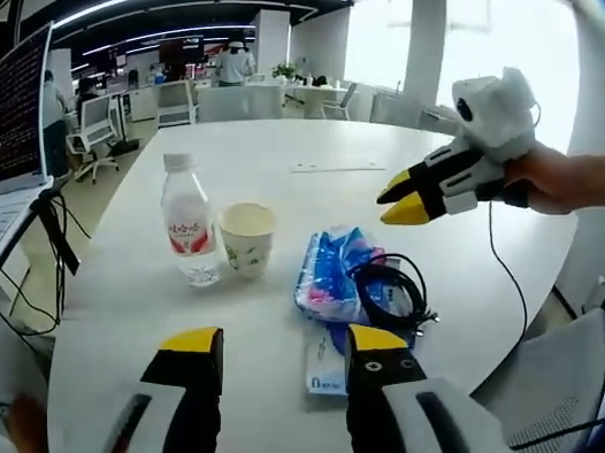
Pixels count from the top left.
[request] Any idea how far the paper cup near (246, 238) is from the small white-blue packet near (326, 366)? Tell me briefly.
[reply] roughly 161mm
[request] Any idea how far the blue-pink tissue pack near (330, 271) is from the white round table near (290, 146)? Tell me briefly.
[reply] roughly 558mm
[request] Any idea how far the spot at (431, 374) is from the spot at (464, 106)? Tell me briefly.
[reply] roughly 279mm
